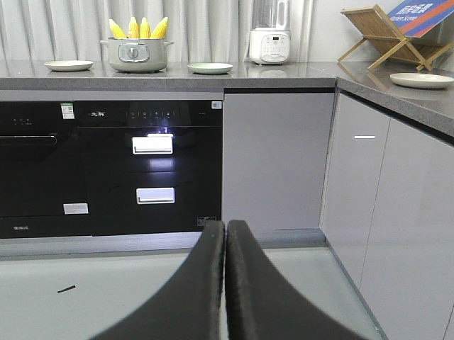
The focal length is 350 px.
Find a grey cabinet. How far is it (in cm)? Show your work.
Position in the image: (277, 163)
Opposite edges: (222, 161), (324, 163)
Apparent size = √((324 − 222)² + (163 − 161)²) = 102 px
Physical size ≈ 45.9 cm
Distance = focal length × physical size ÷ apparent size = 350 × 45.9 ÷ 102 = 157.5 cm
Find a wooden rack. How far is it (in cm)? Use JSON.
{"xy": [383, 35], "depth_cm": 169.3}
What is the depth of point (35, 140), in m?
1.438
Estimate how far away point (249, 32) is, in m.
1.948
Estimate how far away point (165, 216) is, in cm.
163.0
